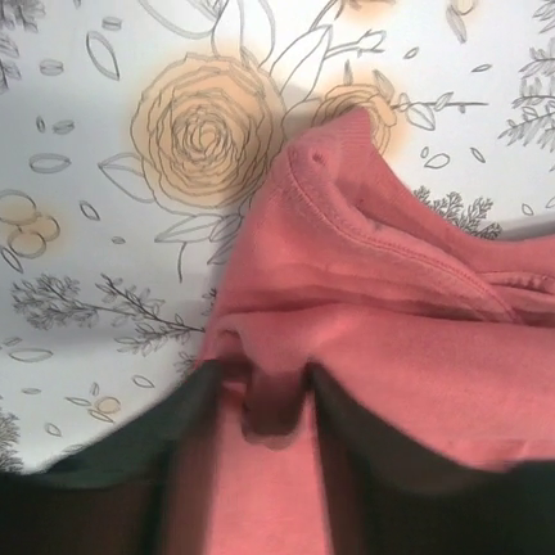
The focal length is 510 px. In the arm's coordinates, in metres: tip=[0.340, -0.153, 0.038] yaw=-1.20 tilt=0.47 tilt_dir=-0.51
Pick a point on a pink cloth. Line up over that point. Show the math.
Pink cloth: at (406, 321)
Going straight down, the gripper lands at: (262, 373)
Error right in the picture ≈ 0.039 m
Error up in the picture ≈ 0.016 m
Picture right, in the arm's axes = (cos(yaw), sin(yaw)) = (cos(-1.20), sin(-1.20)) = (0.362, -0.932)
Picture up, in the arm's axes = (-sin(yaw), cos(yaw)) = (0.932, 0.362)
Move = error right × picture right + error up × picture up = 0.039 × (0.362, -0.932) + 0.016 × (0.932, 0.362) = (0.029, -0.031) m
Goal = tip + move = (0.340, -0.153) + (0.029, -0.031) = (0.369, -0.184) m
Distance to move = √(0.029² + (-0.031)²) = 0.042 m
Lined up before moving (within 0.02 m)? 0.042 ≥ 0.02, so no
